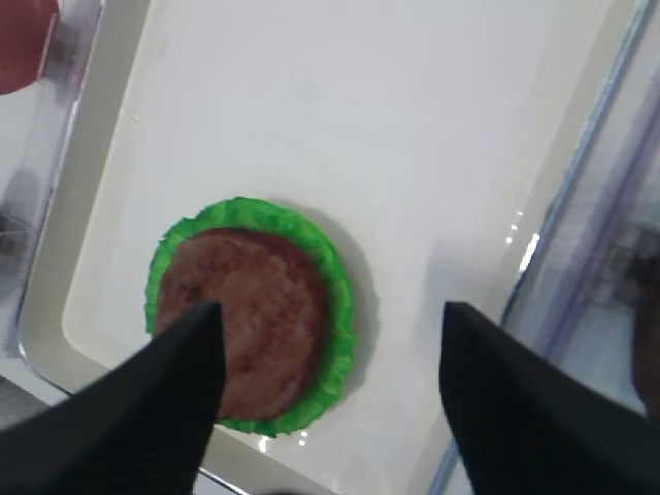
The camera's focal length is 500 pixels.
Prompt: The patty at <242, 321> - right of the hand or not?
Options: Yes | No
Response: No

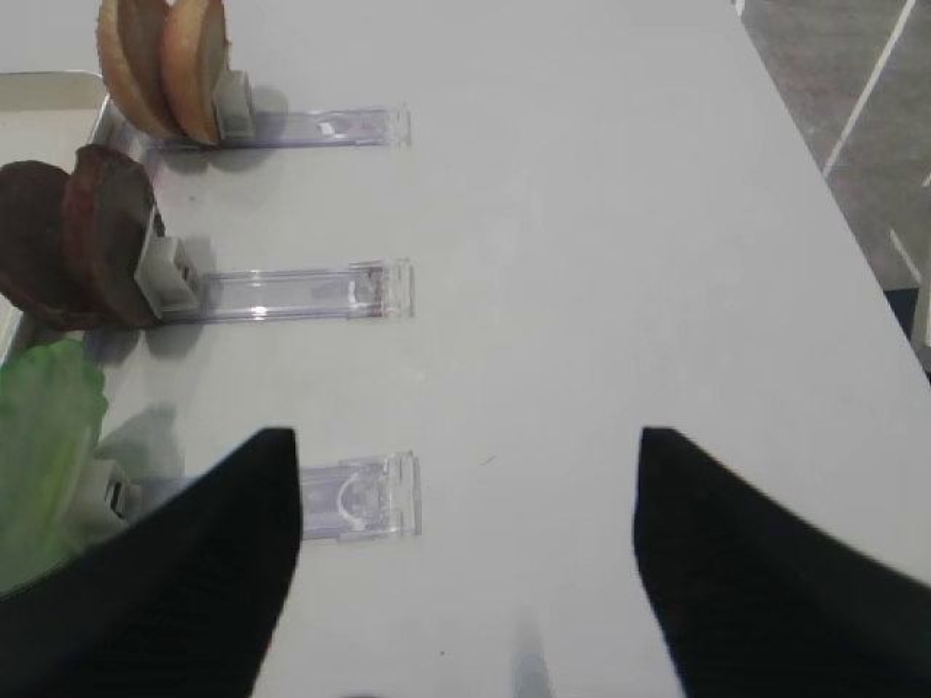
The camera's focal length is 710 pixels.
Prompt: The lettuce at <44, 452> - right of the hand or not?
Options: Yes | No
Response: No

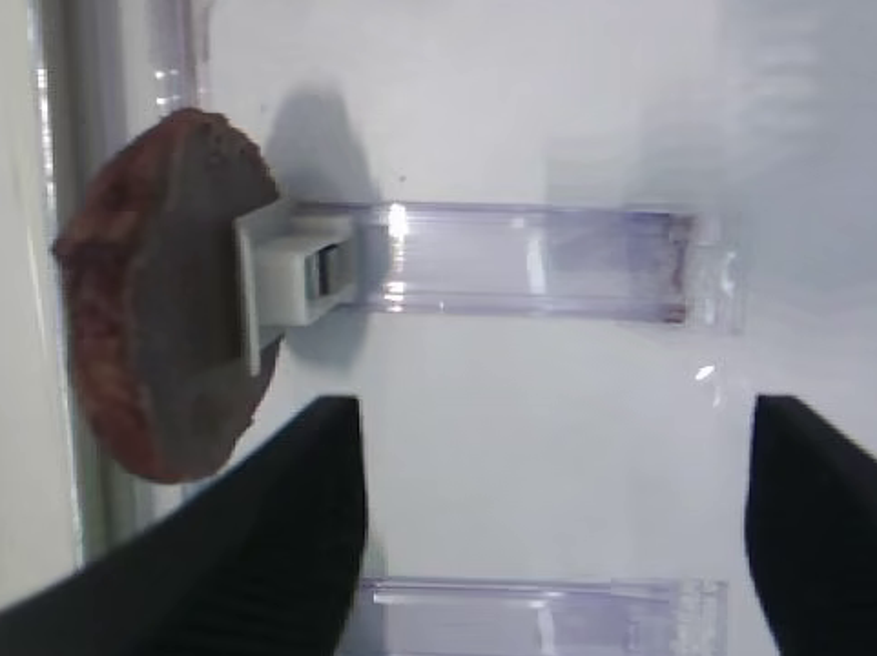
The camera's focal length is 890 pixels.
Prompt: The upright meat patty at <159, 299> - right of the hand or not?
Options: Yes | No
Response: No

